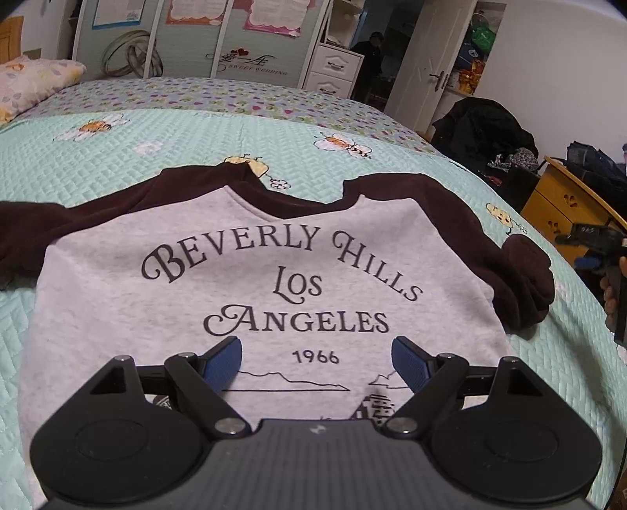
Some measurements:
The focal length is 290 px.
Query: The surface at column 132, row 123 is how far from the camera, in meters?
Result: About 0.473 m.
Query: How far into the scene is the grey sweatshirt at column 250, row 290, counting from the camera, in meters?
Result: About 0.219 m.
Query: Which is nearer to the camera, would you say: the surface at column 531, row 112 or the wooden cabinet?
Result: The wooden cabinet.
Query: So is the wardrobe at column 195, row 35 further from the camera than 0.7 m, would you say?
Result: Yes.
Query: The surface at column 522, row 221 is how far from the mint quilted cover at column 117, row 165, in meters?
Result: About 0.892 m.
